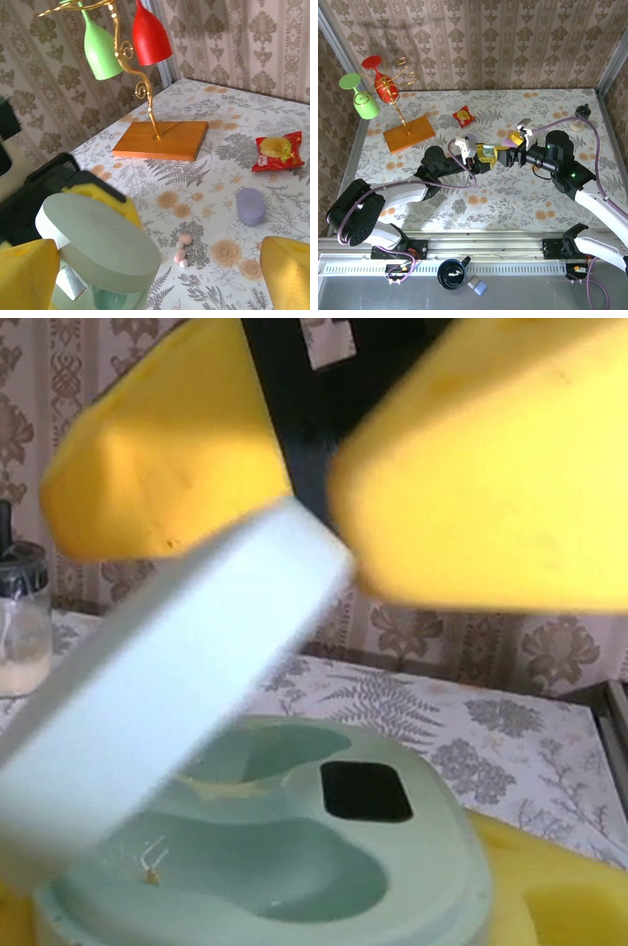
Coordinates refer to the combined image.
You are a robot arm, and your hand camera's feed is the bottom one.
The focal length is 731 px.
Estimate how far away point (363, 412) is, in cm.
16.8
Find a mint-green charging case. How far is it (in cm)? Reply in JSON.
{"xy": [296, 885], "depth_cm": 5.9}
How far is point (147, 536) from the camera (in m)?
0.14
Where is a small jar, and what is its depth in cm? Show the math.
Pixel: (6, 624)
Endpoints: (1, 500), (11, 696)
Size in the image = sqrt((11 - 1)^2 + (696 - 500)^2) = 196 px
Physical size: about 15.2 cm
Distance = focal length * physical size / size in the image = 731 * 15.2 / 196 = 56.7 cm
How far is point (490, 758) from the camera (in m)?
0.54
